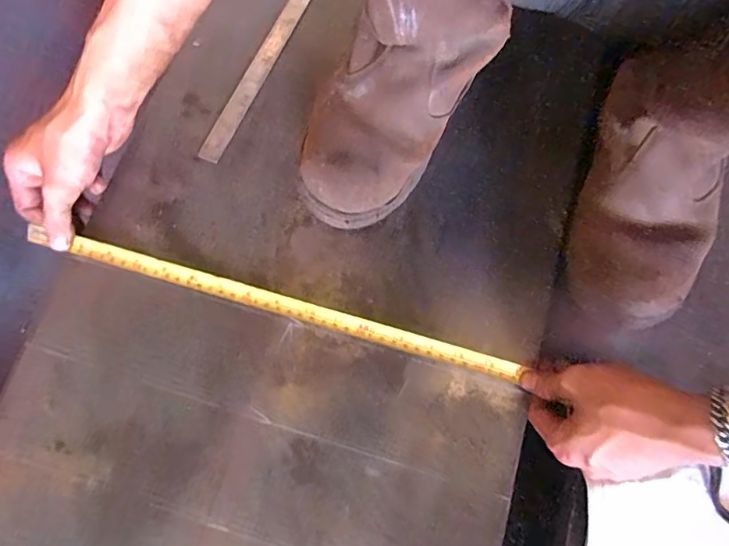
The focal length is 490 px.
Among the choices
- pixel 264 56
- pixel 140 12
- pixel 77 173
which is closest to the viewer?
pixel 140 12

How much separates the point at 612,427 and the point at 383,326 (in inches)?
7.03

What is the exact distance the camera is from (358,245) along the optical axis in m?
0.430

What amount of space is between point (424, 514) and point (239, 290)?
0.228 metres

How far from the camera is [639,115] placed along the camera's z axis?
38.3 cm

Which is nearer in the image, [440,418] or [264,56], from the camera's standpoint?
[440,418]

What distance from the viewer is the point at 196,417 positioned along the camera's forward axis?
1.260ft

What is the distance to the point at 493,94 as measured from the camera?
1.485ft

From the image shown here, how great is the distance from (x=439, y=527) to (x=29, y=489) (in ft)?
1.001

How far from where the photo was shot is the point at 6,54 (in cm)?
56.7

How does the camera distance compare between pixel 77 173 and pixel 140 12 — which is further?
pixel 77 173

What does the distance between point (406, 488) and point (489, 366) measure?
0.115 metres

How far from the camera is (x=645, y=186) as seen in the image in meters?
0.386

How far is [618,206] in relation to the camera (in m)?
0.394

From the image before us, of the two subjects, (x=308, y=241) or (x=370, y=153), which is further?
(x=308, y=241)

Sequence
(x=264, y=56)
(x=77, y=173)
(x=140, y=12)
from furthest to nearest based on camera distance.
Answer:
(x=264, y=56) → (x=77, y=173) → (x=140, y=12)

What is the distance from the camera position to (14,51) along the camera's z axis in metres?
0.575

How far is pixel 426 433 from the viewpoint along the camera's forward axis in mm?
384

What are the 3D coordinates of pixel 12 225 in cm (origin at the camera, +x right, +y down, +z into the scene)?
(-45.5, -6.1, 63.8)

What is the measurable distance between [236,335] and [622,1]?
0.381 m

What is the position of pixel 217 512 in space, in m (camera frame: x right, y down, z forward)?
(-0.108, 0.176, 0.362)

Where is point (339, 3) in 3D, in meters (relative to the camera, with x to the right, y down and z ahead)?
(-0.026, -0.271, 0.496)

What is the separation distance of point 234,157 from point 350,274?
0.509 ft
